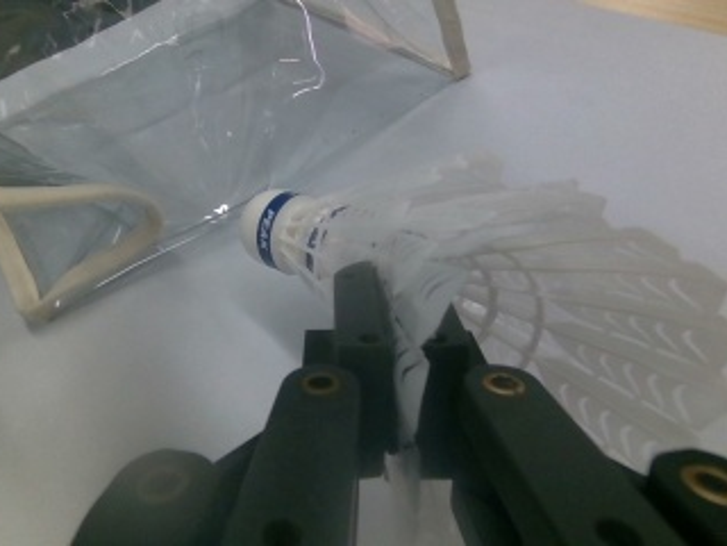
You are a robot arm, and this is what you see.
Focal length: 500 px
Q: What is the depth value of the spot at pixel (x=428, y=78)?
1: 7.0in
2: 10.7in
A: 2
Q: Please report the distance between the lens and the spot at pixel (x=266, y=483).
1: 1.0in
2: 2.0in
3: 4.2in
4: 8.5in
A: 2
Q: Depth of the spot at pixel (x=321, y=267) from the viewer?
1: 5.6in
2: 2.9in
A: 1
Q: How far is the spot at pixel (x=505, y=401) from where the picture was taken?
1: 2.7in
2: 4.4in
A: 1
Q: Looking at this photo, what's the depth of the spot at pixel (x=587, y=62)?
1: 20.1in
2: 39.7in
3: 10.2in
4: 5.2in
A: 3
